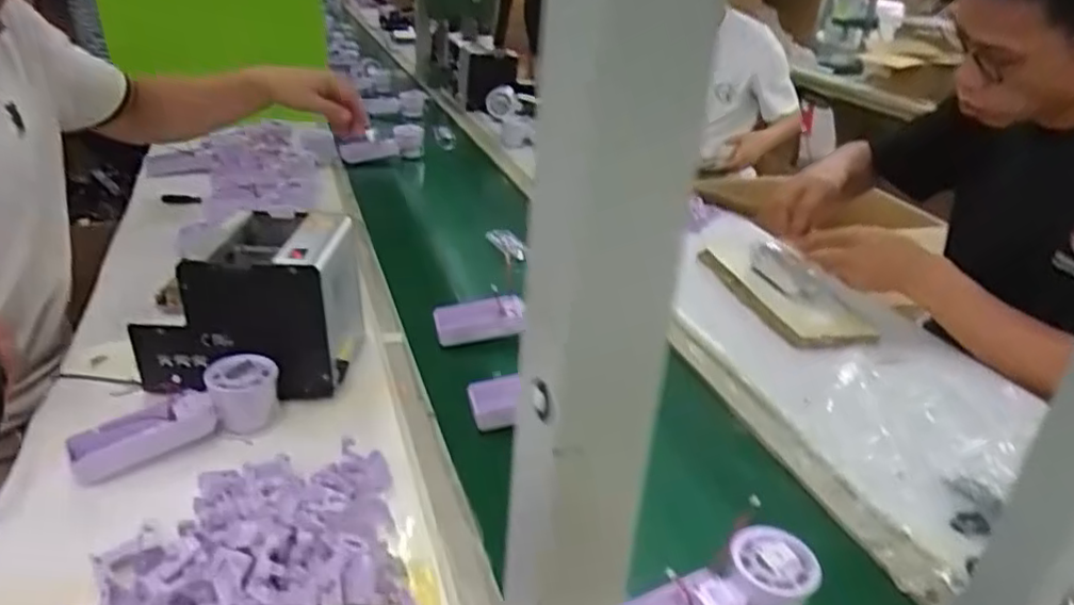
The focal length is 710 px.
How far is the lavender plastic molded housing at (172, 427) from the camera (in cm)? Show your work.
Endpoints: (66, 450), (277, 382)
Real span ~ 19.1 cm
Span in pixels = sqrt((277 - 66)**2 + (450 - 382)**2) = 222 px
Distance from the camera = focal length * real span / span in pixels = 710 * 19.1 / 222 = 61.1 cm
